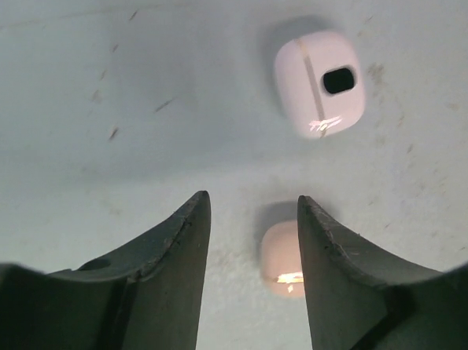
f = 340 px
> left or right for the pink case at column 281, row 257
Measured against the claw, the pink case at column 281, row 257 lies right.
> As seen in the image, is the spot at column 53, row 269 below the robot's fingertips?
Yes.
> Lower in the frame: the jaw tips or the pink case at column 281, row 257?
The pink case at column 281, row 257 is lower in the frame.
